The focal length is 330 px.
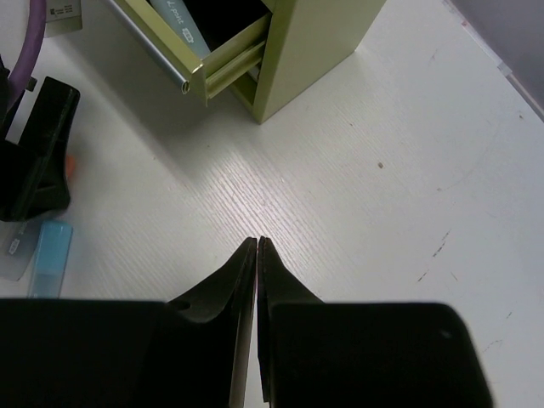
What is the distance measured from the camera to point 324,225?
1.124ft

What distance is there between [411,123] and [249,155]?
0.19 m

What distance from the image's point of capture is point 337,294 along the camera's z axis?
1.089 feet

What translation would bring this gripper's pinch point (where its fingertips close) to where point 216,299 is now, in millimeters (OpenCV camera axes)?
(-7, 5, -69)

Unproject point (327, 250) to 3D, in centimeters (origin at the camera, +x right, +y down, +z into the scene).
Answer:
(5.6, 4.2, 33.9)

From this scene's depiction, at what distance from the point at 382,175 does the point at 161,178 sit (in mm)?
231

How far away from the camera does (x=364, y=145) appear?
0.37 m

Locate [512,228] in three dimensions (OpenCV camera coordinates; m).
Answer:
(0.277, 0.022, 0.379)

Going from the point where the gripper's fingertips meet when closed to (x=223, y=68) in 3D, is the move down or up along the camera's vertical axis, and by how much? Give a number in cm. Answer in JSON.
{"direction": "up", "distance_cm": 11.3}

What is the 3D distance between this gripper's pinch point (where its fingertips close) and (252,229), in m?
0.18

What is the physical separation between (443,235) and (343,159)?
13.8 centimetres

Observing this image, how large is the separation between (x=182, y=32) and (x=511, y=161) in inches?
15.43

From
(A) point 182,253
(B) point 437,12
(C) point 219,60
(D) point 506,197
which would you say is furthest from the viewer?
(B) point 437,12

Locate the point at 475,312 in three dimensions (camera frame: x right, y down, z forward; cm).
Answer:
(21.8, 11.1, 35.3)

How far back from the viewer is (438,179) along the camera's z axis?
0.37m

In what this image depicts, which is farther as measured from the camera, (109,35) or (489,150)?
(489,150)

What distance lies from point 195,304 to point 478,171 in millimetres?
408

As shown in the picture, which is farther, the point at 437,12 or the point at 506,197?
the point at 437,12

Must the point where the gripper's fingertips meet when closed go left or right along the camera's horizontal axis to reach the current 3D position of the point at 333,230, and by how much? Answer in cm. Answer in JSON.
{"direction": "right", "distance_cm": 6.9}

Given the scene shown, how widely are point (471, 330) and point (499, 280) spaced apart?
66 millimetres

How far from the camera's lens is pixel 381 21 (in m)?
0.40

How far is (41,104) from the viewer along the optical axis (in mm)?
224

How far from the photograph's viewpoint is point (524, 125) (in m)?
0.41

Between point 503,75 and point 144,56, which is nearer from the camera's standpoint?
point 144,56

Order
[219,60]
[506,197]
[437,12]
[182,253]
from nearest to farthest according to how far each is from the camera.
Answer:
[219,60], [182,253], [506,197], [437,12]

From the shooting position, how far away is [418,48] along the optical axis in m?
0.40

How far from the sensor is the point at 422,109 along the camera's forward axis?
387 millimetres
